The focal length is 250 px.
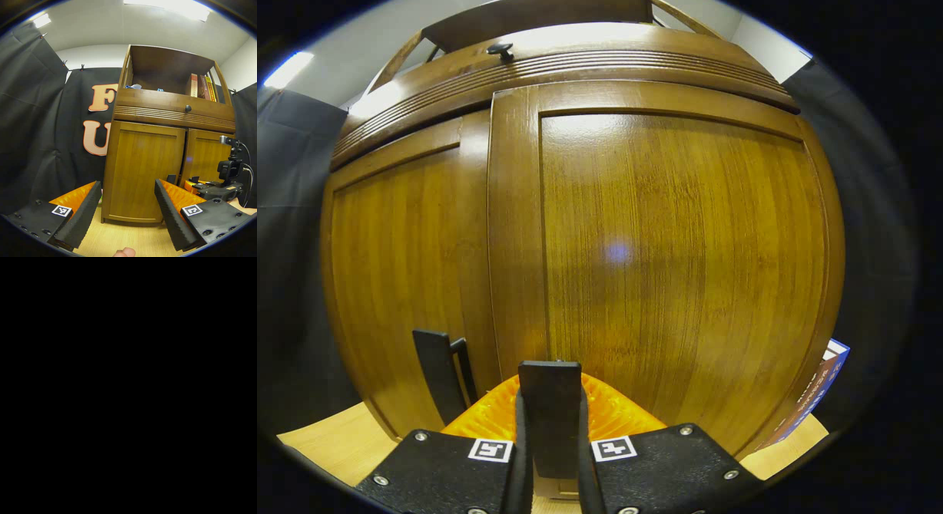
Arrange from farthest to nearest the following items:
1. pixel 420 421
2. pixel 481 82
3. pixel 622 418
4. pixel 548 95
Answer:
pixel 420 421
pixel 481 82
pixel 548 95
pixel 622 418

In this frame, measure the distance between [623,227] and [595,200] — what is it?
0.079 ft

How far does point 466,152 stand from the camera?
0.474ft

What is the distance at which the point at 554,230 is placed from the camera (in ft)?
0.450

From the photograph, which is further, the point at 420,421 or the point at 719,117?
the point at 420,421

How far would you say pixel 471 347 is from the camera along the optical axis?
0.491ft

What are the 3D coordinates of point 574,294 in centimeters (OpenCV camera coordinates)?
(-1.5, 2.4, 14.0)

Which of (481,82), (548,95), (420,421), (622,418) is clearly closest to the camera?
(622,418)

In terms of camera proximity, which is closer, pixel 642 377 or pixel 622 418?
pixel 622 418

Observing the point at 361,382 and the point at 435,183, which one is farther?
the point at 361,382

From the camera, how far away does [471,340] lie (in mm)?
150

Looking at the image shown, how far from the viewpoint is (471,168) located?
14.4 centimetres

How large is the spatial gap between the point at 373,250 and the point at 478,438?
22.0 cm

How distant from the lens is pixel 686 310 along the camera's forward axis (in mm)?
141

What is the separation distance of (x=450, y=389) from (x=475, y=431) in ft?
0.305

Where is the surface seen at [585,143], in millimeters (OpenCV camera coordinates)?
(-5, -77, 134)

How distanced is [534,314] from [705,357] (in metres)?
0.119

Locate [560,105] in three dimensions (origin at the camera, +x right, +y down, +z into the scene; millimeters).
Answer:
(-19, -110, 128)

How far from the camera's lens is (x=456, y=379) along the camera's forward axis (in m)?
0.131

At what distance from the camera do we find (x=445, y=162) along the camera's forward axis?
15.3cm

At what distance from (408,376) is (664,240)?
10.91 inches

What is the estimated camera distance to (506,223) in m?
0.134

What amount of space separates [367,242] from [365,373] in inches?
8.31
